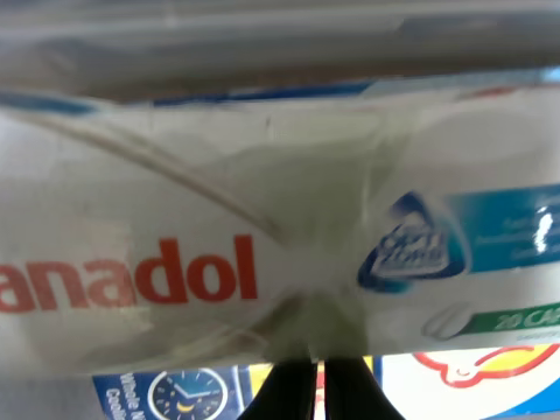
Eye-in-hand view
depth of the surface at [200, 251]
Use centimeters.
Close to 5.8 centimeters.
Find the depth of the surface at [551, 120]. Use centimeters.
Approximately 5.2 centimeters.
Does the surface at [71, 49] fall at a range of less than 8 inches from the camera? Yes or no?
yes
